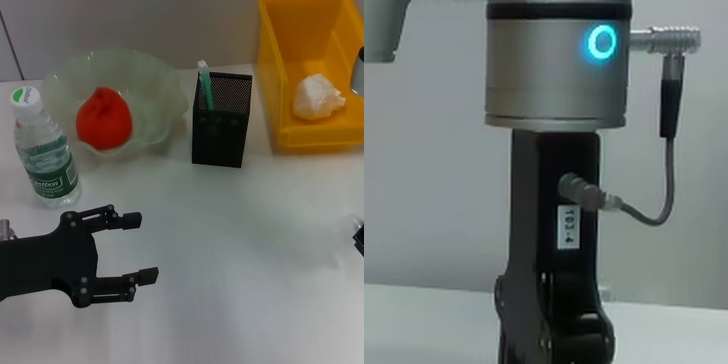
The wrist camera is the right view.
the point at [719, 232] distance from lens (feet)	8.8
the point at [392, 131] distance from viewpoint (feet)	2.7
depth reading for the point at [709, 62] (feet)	8.5
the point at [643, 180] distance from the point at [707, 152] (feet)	0.5
